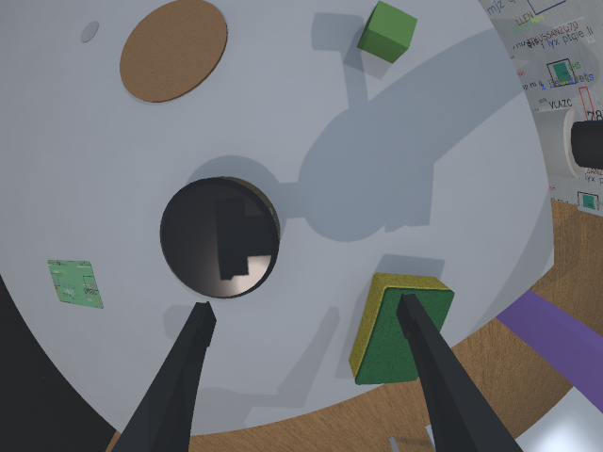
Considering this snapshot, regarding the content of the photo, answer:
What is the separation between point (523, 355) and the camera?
1.173 m

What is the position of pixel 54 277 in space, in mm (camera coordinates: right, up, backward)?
(-292, -61, -193)

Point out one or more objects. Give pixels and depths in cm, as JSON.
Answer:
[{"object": "card", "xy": [75, 282], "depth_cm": 19.5}, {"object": "sponge", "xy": [382, 330], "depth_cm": 17.9}, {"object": "coaster", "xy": [173, 50], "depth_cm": 15.2}, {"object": "coin", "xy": [90, 32], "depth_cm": 13.7}, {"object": "cube", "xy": [387, 32], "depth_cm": 13.3}, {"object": "can", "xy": [220, 236], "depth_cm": 15.6}]

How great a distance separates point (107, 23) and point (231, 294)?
0.944ft

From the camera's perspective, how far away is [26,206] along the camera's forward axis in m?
0.173

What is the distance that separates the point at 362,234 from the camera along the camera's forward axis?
0.197 metres

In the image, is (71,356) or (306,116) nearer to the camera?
(306,116)

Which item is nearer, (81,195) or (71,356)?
(81,195)

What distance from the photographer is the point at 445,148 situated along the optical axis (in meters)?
0.184

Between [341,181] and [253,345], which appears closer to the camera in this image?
[341,181]

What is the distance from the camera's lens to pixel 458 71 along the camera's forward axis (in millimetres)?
168

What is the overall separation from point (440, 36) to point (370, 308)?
0.829ft

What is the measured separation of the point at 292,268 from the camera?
0.201 metres

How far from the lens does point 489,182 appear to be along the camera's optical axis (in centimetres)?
19.2

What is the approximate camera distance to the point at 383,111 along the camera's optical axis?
0.577ft

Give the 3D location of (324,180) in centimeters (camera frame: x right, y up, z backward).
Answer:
(1.7, 3.4, -18.6)

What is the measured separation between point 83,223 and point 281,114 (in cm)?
21.4

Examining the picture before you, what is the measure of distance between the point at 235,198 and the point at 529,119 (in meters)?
0.307
